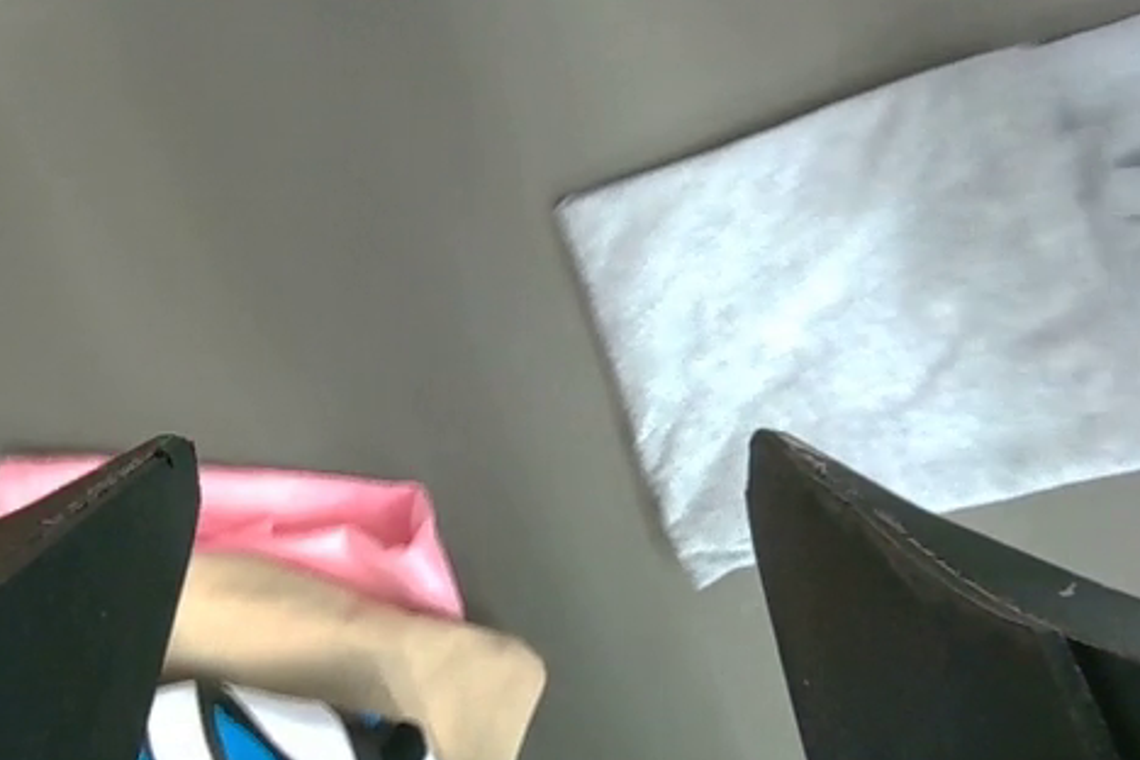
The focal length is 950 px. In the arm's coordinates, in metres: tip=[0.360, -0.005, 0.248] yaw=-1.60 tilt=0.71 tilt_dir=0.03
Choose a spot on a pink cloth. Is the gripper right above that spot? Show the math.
Pink cloth: pixel (364, 534)
Going straight down, the gripper lands at: (509, 288)
Offset right in the image ≈ -0.059 m
Offset up in the image ≈ -0.100 m
Image right, in the arm's axes = (cos(yaw), sin(yaw)) = (cos(-1.60), sin(-1.60)) = (-0.029, -1.000)
Image up, in the arm's axes = (-sin(yaw), cos(yaw)) = (1.000, -0.029)
Move = offset right * image right + offset up * image up = -0.059 * (-0.029, -1.000) + (-0.100) * (1.000, -0.029) = (-0.098, 0.062) m
New position = tip + move = (0.360, -0.005) + (-0.098, 0.062) = (0.262, 0.057) m
Length of the move = sqrt((-0.098)^2 + 0.062^2) = 0.116 m
Lined up (within 0.02 m)? 0.116 >= 0.02, so no
